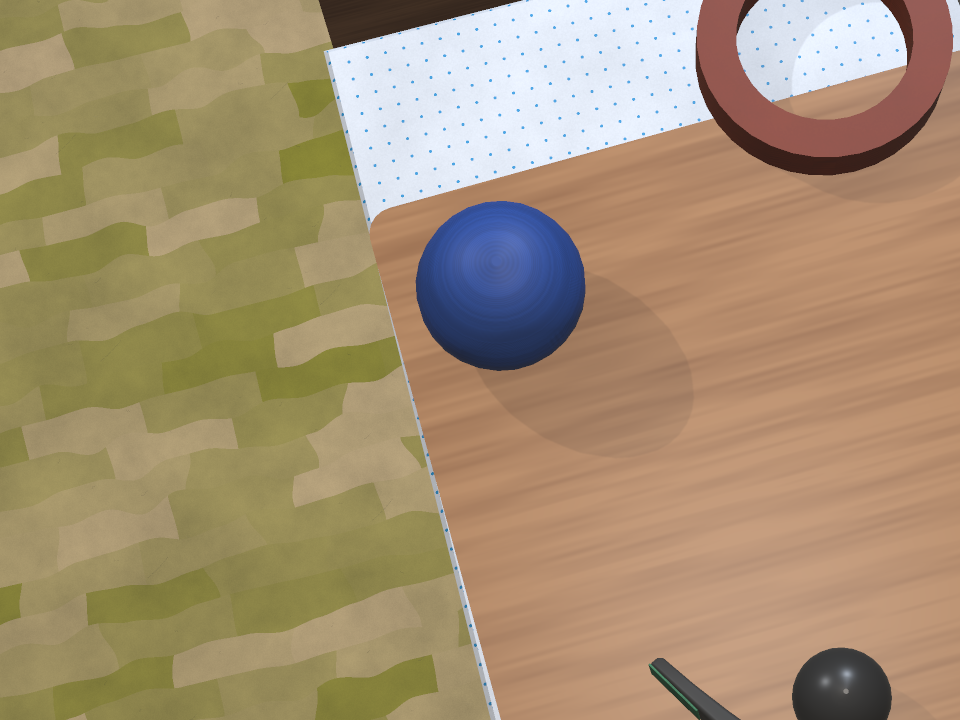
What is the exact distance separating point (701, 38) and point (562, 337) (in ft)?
0.496

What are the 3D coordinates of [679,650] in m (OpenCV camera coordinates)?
(0.083, 0.121, 1.012)

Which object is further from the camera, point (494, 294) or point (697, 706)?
point (494, 294)

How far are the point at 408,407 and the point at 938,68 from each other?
3.122 ft

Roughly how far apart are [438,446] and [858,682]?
20.4 cm

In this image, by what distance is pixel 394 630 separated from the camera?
1.902m

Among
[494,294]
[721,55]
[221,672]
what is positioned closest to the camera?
[494,294]

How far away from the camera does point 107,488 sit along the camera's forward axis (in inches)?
76.54

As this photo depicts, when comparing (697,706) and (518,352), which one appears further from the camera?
(518,352)

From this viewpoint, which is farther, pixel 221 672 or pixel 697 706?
pixel 221 672

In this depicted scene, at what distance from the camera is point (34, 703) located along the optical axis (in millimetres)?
1904

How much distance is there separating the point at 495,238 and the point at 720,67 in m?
0.138

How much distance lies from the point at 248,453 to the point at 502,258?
98.6 cm

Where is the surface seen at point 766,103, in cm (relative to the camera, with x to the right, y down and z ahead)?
(12.3, -11.0, 104.5)

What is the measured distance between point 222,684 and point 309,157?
436 millimetres

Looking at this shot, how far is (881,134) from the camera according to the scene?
1038mm

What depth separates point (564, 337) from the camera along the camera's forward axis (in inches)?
39.70

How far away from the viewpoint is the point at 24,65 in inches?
80.30

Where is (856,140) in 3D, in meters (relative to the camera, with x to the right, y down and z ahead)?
(0.160, -0.093, 1.038)

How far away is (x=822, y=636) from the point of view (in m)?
1.010

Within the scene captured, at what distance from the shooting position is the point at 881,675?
0.974 m

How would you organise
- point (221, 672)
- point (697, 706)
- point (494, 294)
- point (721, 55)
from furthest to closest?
point (221, 672), point (721, 55), point (494, 294), point (697, 706)

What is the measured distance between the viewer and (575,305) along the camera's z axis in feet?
3.291
